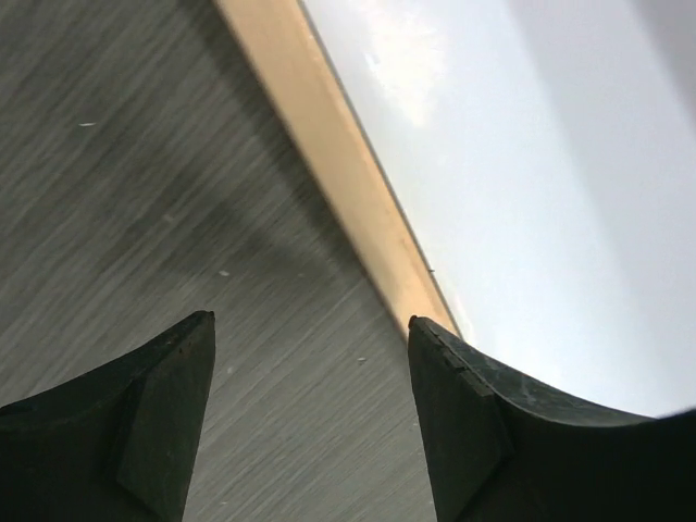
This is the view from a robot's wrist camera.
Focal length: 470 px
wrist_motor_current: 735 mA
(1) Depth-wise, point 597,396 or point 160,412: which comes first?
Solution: point 160,412
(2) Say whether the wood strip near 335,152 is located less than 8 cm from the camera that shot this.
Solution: no
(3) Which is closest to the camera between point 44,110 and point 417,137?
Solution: point 44,110
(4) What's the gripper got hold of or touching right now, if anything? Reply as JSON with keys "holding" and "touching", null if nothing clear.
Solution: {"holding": null, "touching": null}
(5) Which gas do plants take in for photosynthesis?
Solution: Carbon dioxide
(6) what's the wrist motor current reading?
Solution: 735 mA
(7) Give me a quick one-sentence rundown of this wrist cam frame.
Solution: Two dark gripper fingers are open over a grey, streaky surface, with a light wood-coloured strip running diagonally beside a glossy white panel.
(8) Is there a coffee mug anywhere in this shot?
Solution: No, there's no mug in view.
